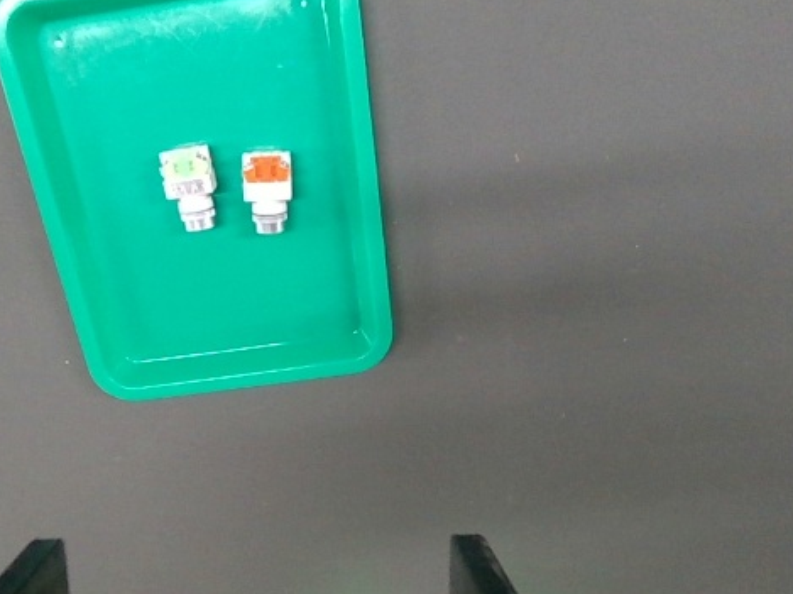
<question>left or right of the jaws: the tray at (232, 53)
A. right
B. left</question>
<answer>B. left</answer>
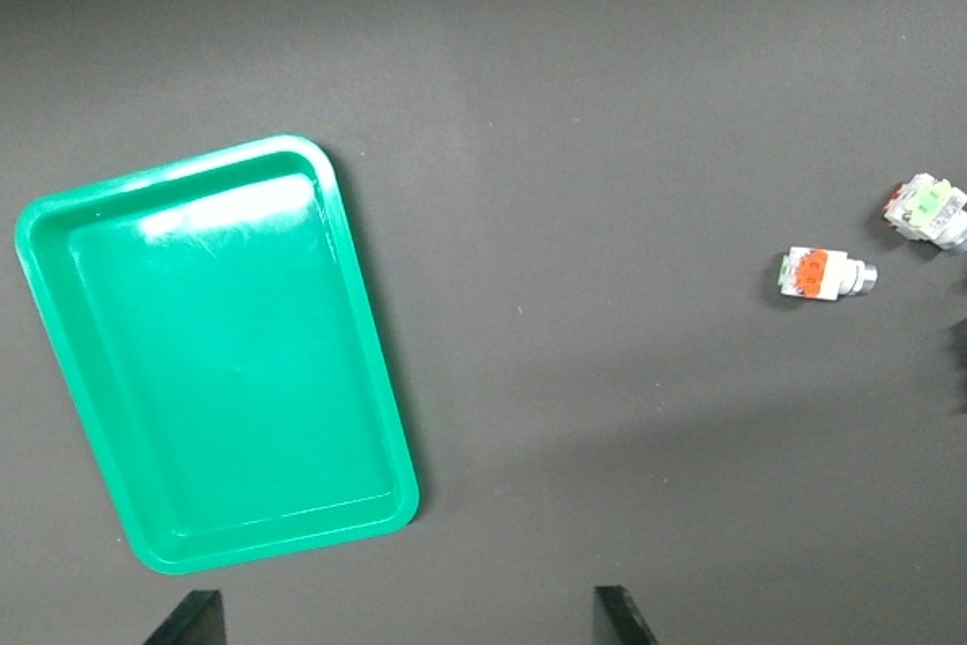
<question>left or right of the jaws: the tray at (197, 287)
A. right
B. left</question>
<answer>B. left</answer>
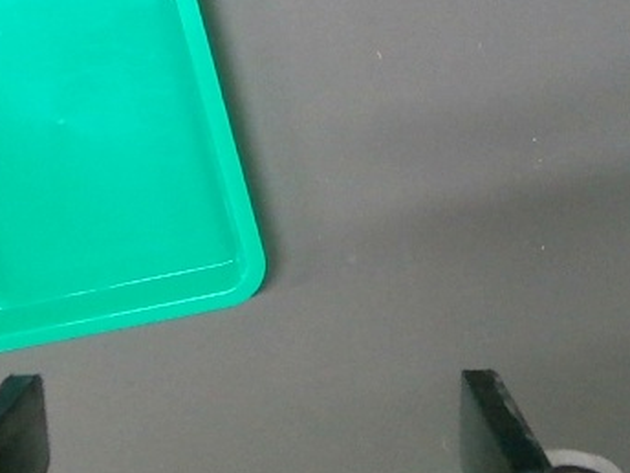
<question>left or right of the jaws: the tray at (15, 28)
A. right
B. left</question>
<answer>B. left</answer>
